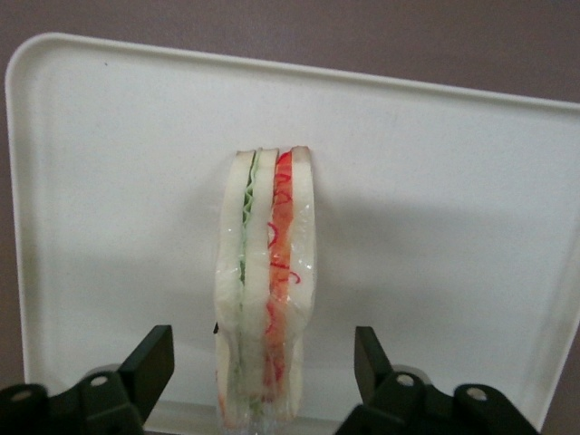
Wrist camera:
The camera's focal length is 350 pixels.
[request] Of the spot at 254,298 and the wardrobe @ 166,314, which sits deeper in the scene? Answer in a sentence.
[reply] No wardrobe in view, so I can't say.
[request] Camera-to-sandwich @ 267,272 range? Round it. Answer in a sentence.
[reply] The photo places the sandwich @ 267,272 at a depth of 16cm.
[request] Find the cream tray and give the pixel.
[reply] 435,227
